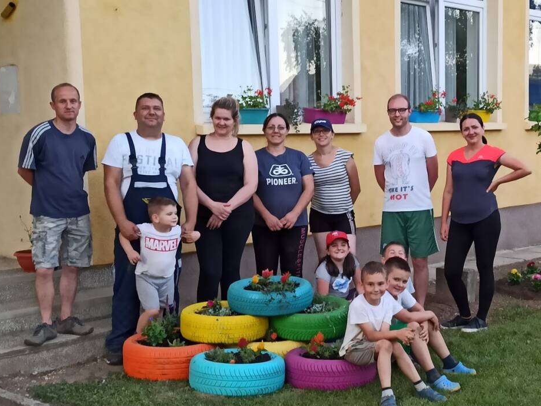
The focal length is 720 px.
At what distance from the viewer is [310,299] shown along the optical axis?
16.8 ft

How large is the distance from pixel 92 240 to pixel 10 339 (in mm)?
1061

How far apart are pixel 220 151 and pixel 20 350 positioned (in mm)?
2047

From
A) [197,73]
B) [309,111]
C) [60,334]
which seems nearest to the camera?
[60,334]

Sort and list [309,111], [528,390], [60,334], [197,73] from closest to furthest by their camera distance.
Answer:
[528,390] → [60,334] → [197,73] → [309,111]

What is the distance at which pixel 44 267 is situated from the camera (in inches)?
206

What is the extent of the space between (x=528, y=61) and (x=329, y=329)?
23.3 feet

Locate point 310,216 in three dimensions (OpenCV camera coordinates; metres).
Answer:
(0.35, 0.12, 6.26)

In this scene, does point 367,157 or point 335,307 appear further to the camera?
point 367,157

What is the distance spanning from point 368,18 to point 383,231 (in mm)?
3108

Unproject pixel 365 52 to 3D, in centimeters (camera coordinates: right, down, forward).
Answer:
(110, -174, 831)

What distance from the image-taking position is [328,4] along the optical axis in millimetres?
8337

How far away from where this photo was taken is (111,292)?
19.6 feet

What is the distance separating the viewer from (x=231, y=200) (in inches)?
215

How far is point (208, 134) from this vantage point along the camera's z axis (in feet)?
19.1

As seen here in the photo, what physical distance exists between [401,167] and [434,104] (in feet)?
10.5

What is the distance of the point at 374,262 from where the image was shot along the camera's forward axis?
460 centimetres

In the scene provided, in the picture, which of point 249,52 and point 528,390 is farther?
point 249,52

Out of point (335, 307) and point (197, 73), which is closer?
point (335, 307)

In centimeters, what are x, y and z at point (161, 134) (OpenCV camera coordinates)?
(-81, -51, 538)

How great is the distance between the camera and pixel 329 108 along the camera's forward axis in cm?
783

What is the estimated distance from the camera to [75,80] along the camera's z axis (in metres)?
5.84

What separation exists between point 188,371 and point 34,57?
122 inches
